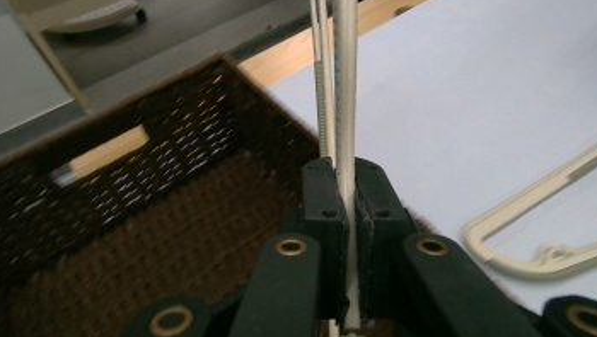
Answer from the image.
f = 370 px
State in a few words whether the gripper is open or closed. Closed on a pale object
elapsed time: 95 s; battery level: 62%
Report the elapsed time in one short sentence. The elapsed time is 95 s.
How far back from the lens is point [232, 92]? About 342 millimeters.
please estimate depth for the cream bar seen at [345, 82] About 82 millimeters.
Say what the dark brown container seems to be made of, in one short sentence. It seems to be made of woven wicker or a similar woven material.
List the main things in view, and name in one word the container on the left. Basket
